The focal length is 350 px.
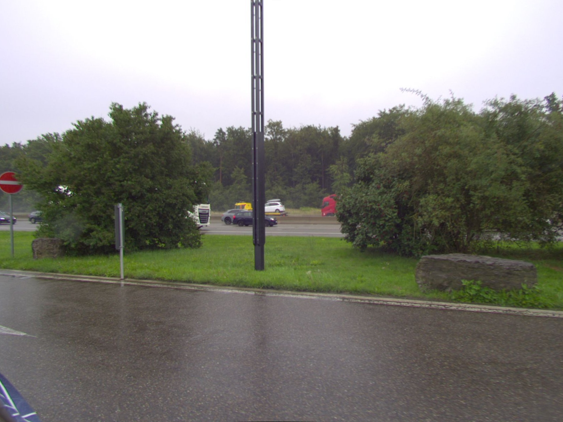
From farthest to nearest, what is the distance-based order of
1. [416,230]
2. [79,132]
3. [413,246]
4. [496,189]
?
[79,132]
[413,246]
[416,230]
[496,189]

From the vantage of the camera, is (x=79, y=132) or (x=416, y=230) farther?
(x=79, y=132)

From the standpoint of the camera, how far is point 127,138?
1217 centimetres

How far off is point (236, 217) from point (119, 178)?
23178 millimetres

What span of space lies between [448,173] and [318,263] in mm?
3943

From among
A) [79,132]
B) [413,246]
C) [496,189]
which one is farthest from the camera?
[79,132]

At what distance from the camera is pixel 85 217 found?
11.5m

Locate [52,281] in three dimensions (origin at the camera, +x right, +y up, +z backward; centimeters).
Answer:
(-677, -204, -1035)

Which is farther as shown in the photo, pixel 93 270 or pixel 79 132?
pixel 79 132

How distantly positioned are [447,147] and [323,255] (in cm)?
455

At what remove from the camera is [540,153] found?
8391 mm

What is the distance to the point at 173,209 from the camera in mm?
12745

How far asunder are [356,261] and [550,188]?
533 cm

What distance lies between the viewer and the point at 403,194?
9.32 meters

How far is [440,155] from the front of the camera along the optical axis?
27.9ft

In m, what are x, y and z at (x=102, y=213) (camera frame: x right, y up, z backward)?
(-5.83, -0.08, -11.37)

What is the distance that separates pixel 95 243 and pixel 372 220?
8697 millimetres

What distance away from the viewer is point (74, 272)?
890cm

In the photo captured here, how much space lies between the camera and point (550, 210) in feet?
28.3

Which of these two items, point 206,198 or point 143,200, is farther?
point 206,198

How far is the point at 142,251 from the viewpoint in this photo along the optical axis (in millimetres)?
12680

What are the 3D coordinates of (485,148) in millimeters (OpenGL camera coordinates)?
(4598, 1375, -7972)

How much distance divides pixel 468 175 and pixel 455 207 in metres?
0.81
